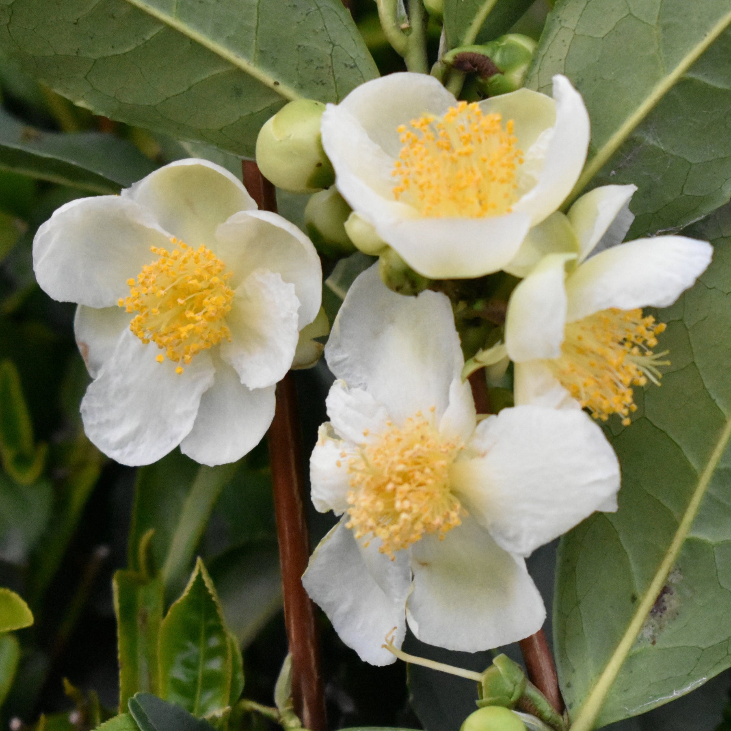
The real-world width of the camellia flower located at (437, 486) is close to 0.037 meters.
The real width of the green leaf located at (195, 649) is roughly 0.008 meters.
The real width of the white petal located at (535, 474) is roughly 0.014 meters.
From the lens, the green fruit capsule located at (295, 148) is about 0.121 meters away.
